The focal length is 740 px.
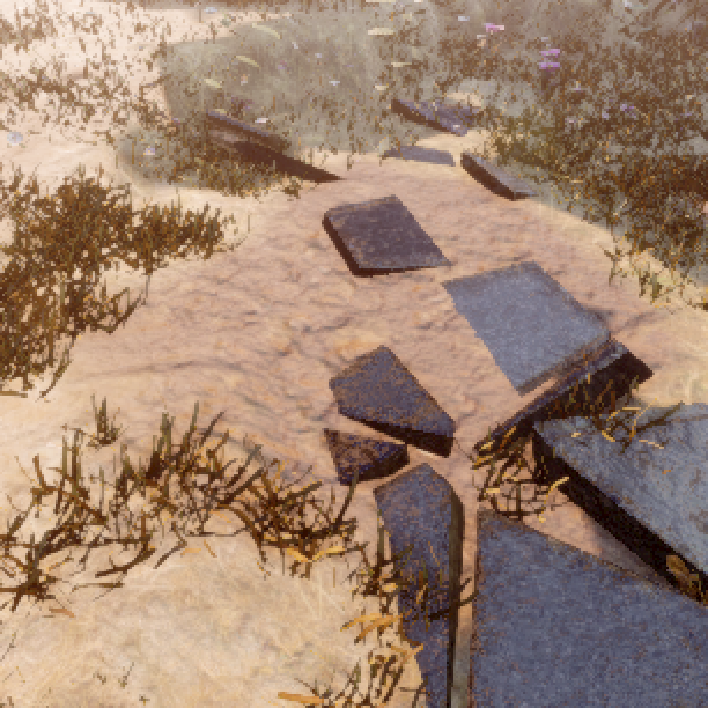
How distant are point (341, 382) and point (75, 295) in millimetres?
2546

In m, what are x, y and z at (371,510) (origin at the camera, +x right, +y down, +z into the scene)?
(0.08, 1.02, 5.35)

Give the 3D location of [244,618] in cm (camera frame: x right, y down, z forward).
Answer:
(-65, 145, 444)

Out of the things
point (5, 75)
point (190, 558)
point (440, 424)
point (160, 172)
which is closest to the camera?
point (190, 558)

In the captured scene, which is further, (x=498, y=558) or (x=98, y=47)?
(x=98, y=47)

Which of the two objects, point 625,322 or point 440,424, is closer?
point 440,424

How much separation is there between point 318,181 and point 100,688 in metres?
6.70

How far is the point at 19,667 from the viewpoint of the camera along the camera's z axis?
3978 mm

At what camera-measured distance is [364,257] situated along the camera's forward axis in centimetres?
778

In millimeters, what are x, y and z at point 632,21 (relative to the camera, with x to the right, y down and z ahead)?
(5490, -6635, 14459)

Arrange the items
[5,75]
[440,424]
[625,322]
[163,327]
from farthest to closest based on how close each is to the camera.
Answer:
[5,75] → [625,322] → [163,327] → [440,424]

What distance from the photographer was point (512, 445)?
5.45 meters

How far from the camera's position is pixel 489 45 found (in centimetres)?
1399

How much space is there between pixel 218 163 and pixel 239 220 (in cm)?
180

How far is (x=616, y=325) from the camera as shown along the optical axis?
7.21 m

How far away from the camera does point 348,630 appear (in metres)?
4.66

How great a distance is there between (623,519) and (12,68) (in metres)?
10.4

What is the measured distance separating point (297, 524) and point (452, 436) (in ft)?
4.24

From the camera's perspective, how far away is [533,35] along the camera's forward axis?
1488 centimetres

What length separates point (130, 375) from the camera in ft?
19.2

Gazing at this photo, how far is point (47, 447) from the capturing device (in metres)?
5.15

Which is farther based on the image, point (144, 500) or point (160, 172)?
point (160, 172)

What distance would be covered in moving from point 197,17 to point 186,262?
7072 millimetres
